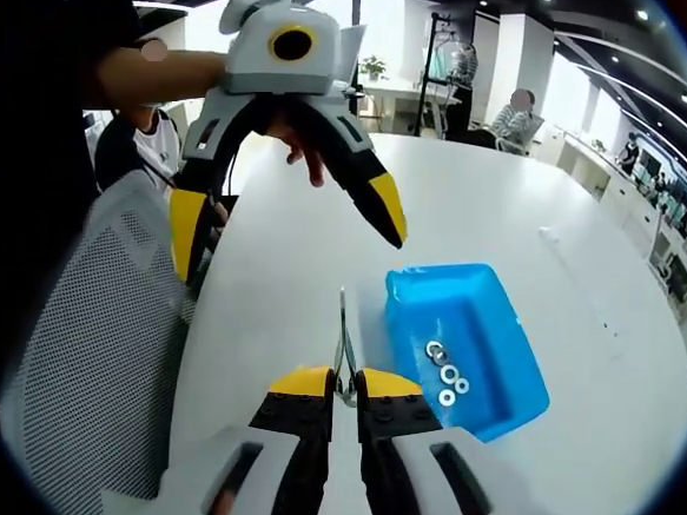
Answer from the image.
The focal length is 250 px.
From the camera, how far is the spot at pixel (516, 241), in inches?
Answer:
13.9 in from the camera.
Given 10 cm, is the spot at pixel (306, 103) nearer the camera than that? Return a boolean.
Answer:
False
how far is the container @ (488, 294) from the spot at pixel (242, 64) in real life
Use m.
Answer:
Around 0.297 m, point to point.
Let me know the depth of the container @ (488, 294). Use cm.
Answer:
Estimated at 23.3 cm.
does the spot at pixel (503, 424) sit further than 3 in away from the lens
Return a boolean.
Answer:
True
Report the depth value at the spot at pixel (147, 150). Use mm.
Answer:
The camera is 502 mm from the spot at pixel (147, 150).
